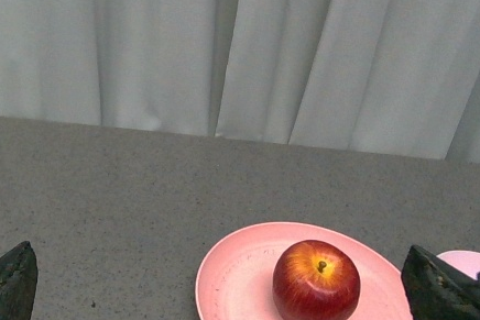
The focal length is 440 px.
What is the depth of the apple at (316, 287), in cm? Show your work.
Physical span ≈ 7.6 cm
Opposite edges: (273, 287), (360, 287)
Span in the image = 360 − 273 = 87 px
Depth = focal length × physical span / span in the image = 440 × 7.6 / 87 = 38.4 cm
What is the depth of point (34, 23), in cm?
68.2
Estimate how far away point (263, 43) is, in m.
0.652
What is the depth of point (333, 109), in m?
0.699
